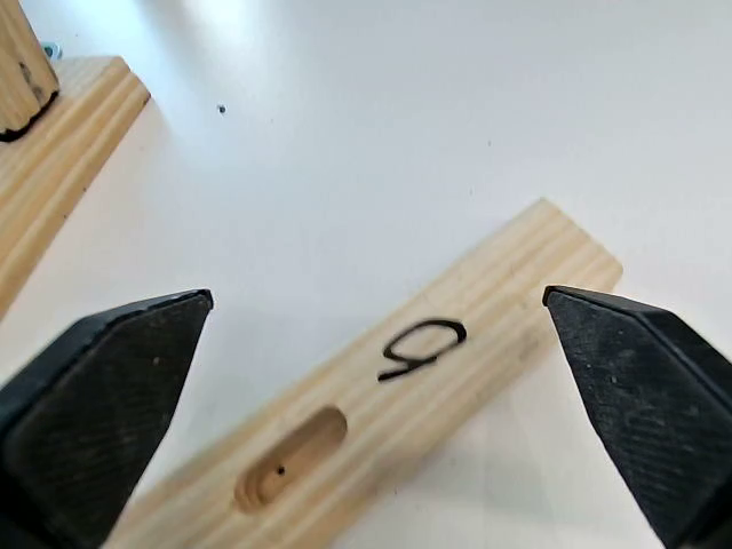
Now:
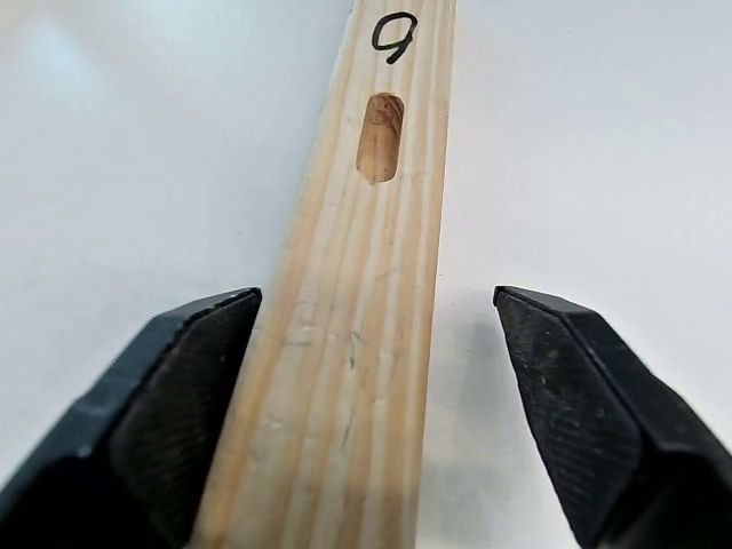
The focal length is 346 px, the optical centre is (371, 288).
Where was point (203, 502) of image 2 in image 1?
on the gripper
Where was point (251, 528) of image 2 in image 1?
out of view
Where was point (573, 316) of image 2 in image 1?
on the gripper
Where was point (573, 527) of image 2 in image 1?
on the gripper
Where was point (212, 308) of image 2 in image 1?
on the gripper
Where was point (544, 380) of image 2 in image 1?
on the gripper
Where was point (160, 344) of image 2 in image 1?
on the gripper
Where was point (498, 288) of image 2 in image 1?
on the gripper
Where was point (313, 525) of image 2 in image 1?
out of view
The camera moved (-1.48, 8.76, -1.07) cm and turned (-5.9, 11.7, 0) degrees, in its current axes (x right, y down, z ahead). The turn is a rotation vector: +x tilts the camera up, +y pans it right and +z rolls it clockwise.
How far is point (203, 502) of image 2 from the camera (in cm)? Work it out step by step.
Match in image 1: it moves with the camera, so can't triangulate
Estimated depth ≈ 6.5 cm
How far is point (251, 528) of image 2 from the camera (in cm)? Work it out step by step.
Match in image 1: out of view, so can't triangulate
Estimated depth ≈ 6.0 cm
